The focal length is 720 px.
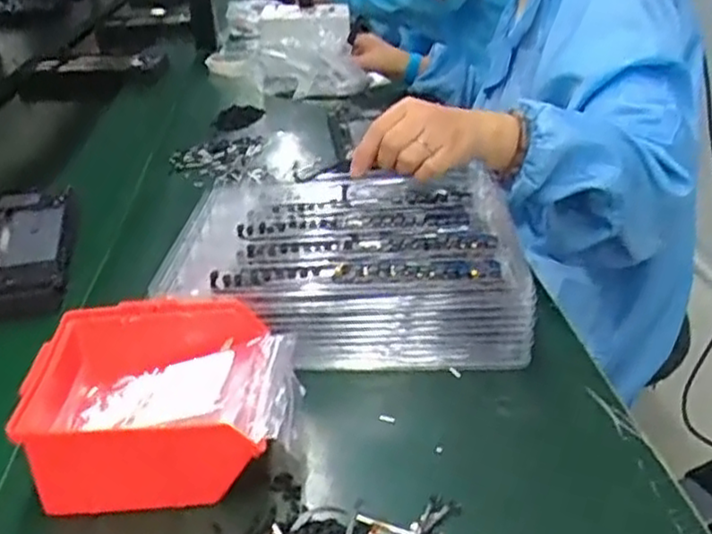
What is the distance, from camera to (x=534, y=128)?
1.932 feet

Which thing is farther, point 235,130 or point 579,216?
point 235,130

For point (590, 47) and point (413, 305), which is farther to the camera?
point (590, 47)

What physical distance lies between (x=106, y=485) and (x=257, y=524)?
3.38 inches

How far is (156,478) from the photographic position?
0.40 m

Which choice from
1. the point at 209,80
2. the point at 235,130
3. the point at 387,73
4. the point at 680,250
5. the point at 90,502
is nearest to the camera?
the point at 90,502

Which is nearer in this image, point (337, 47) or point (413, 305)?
point (413, 305)

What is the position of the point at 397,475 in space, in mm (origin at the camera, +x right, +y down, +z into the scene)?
(25, 124, 429)

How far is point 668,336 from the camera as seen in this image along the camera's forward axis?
82.2 cm

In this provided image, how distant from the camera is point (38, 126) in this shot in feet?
3.49

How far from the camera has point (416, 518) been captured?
0.40 meters

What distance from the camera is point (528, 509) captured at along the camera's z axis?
0.41 m

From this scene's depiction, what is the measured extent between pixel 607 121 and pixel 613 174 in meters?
0.05

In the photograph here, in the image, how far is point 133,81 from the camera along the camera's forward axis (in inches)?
47.15

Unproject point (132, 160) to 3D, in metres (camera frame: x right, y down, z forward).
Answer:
(-0.368, -0.175, 1.184)

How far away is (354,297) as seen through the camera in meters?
0.50

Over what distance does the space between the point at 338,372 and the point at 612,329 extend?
39.6 cm

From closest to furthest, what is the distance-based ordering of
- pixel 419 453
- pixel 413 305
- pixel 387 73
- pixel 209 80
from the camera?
pixel 419 453, pixel 413 305, pixel 387 73, pixel 209 80

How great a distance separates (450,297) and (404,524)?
163mm

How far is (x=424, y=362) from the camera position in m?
0.51

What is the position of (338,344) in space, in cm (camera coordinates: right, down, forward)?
(-1.2, 5.5, 50.9)

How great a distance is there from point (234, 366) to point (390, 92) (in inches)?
26.51

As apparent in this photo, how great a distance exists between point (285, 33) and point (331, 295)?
2.032 feet
